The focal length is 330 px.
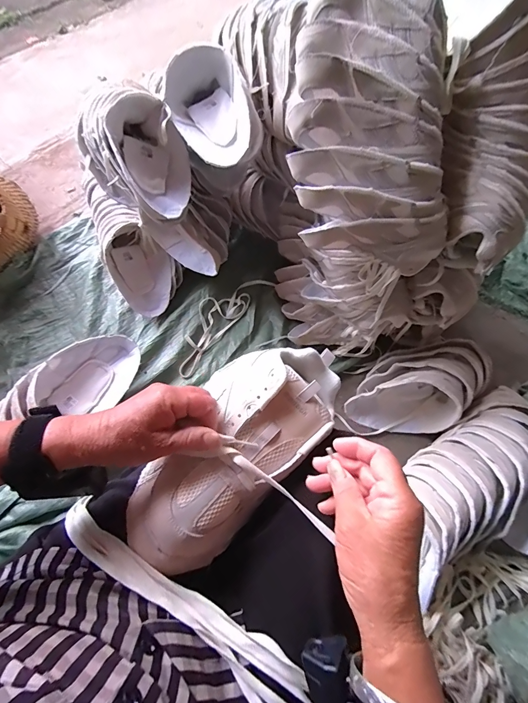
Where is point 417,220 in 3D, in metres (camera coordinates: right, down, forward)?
(0.224, -0.191, 0.475)

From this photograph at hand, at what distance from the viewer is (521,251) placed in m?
0.927

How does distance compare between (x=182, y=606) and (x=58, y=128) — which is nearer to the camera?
(x=182, y=606)

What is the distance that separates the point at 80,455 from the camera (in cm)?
26.8

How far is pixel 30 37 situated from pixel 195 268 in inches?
74.00

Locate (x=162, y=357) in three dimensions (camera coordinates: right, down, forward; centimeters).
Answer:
(-24.9, 1.5, 80.2)

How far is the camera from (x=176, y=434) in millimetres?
291

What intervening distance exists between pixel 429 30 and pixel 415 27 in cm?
1.9

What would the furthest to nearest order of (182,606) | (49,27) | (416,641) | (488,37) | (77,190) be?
(49,27) > (77,190) > (488,37) > (182,606) > (416,641)

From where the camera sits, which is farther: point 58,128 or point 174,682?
point 58,128

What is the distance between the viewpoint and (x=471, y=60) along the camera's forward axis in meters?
0.464

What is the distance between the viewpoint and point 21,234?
2.720 feet

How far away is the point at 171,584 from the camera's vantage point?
0.298 m

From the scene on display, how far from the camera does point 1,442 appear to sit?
25.6 cm

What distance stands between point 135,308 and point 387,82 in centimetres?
68.1

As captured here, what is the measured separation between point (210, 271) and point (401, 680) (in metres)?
0.742

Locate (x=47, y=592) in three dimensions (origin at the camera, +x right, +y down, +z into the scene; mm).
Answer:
(-182, 204, 275)

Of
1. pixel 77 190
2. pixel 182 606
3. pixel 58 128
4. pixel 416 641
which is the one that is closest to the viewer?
pixel 416 641

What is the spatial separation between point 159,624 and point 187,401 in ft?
0.594

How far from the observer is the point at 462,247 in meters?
0.577

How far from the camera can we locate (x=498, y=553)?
2.134 feet

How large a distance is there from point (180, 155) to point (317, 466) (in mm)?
634

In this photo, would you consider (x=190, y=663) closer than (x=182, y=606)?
Yes
